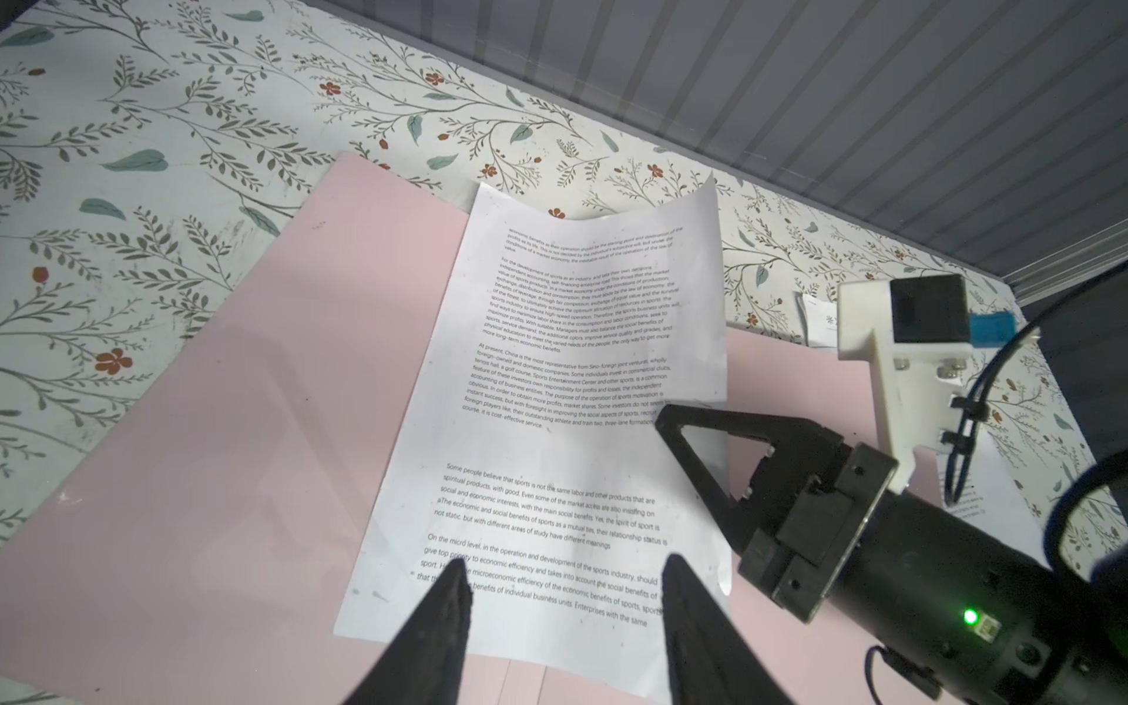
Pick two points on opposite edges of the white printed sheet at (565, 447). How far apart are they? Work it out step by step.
True span ≈ 31.0 cm
Edges: (521, 661), (615, 214)
Apparent span = sqrt((615 - 521)^2 + (661 - 214)^2) = 457 px
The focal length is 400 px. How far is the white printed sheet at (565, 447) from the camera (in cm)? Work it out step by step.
Depth = focal length * true span / apparent span = 400 * 31.0 / 457 = 27.1 cm
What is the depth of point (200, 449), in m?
0.212
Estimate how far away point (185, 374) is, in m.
0.223
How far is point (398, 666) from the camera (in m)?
0.064
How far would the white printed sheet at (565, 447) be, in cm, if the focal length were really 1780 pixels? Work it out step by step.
Depth = focal length * true span / apparent span = 1780 * 31.0 / 457 = 120.7 cm
